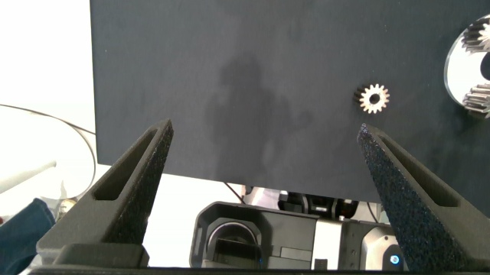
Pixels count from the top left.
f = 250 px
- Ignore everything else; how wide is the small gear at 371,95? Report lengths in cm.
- roughly 3.8 centimeters
